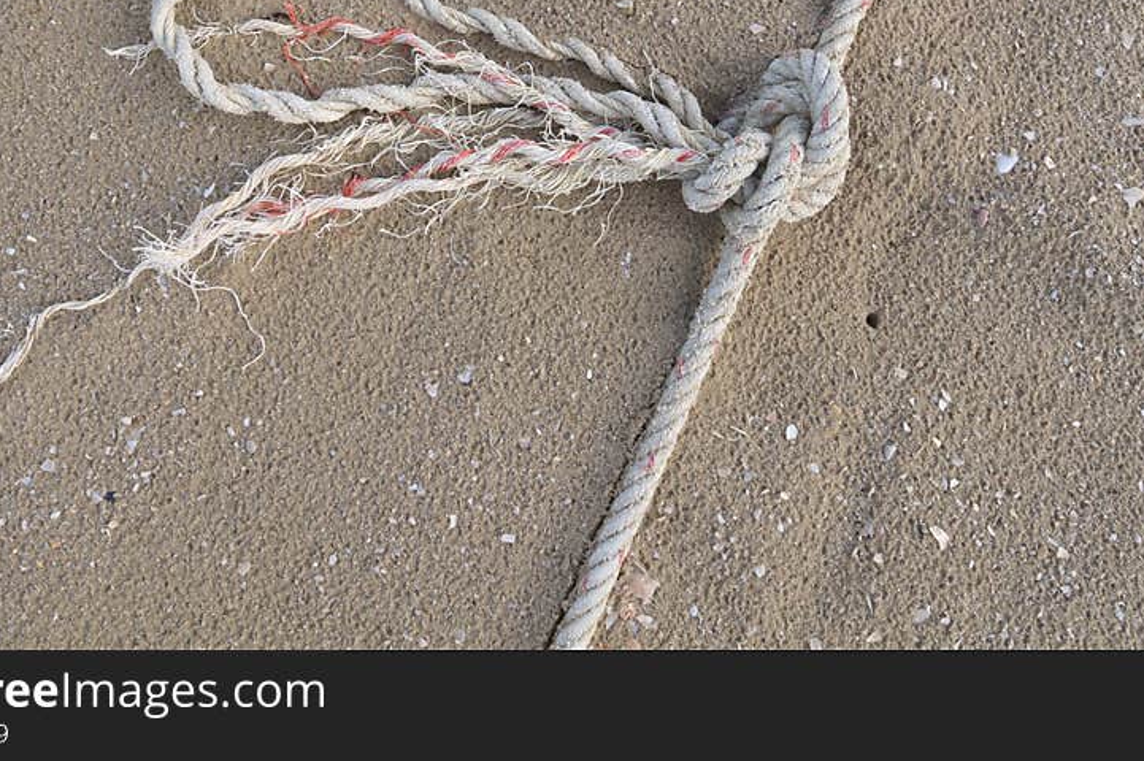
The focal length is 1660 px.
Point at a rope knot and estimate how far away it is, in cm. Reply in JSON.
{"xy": [786, 129], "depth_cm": 59.1}
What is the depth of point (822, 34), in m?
0.62
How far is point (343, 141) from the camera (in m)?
0.60
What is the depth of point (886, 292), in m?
0.61
